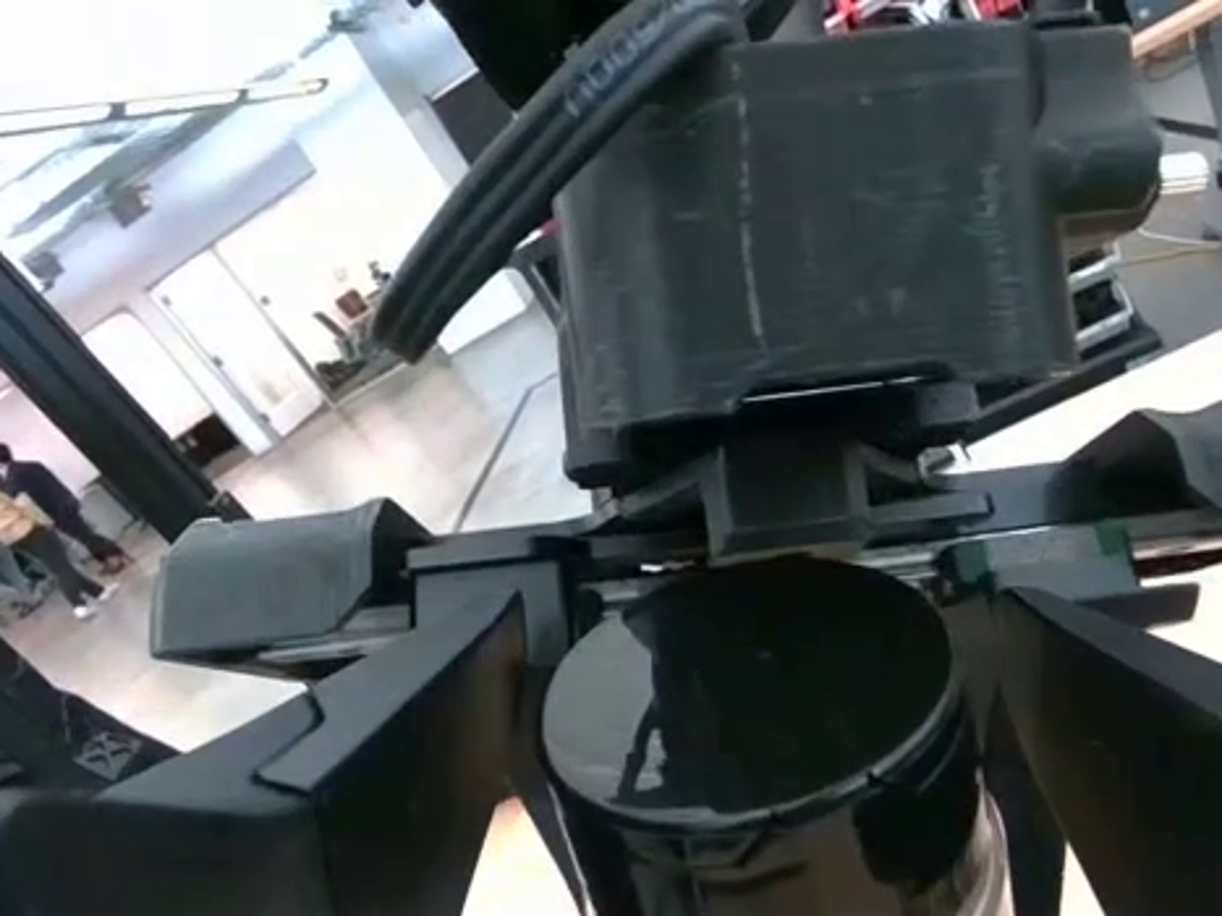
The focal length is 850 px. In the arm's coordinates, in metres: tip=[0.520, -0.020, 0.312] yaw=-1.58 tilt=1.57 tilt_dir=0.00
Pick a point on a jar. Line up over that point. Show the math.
Jar: pixel (752, 721)
Spot straight below the gripper: (759, 622)
Error right in the picture ≈ -0.001 m
Error up in the picture ≈ -0.023 m
Picture right, in the arm's axes = (cos(yaw), sin(yaw)) = (cos(-1.58), sin(-1.58)) = (-0.009, -1.000)
Picture up, in the arm's axes = (-sin(yaw), cos(yaw)) = (1.000, -0.009)
Move = error right · picture right + error up · picture up = -0.001 · (-0.009, -1.000) + (-0.023) · (1.000, -0.009) = (-0.023, 0.001) m
Target = tip + move = (0.520, -0.020) + (-0.023, 0.001) = (0.497, -0.019) m
Distance to move = √((-0.023)² + 0.001²) = 0.023 m
Lined up before the move (within 0.02 m)? 0.023 ≥ 0.02, so no
